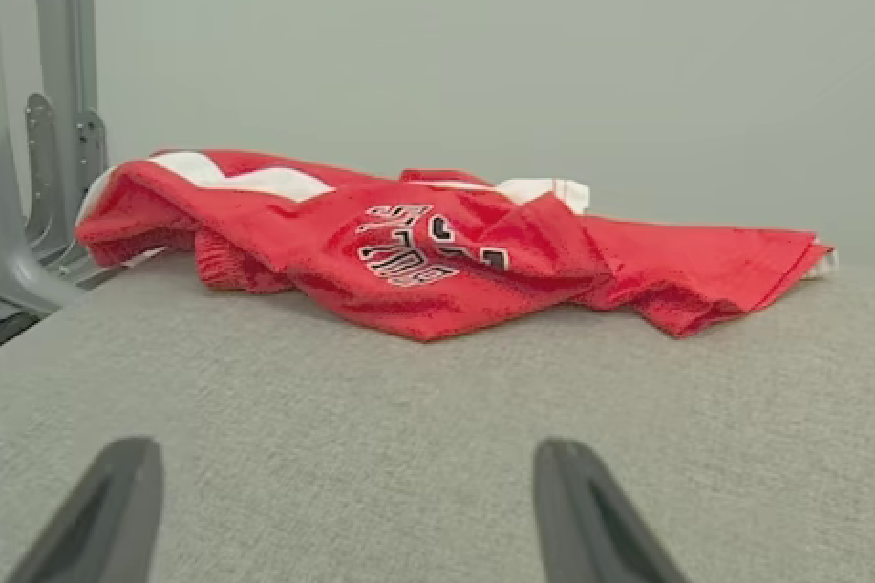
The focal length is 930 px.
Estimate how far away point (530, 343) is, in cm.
38.2
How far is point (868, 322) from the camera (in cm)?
41.9
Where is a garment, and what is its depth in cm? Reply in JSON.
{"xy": [432, 253], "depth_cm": 39.7}
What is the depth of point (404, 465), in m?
0.313
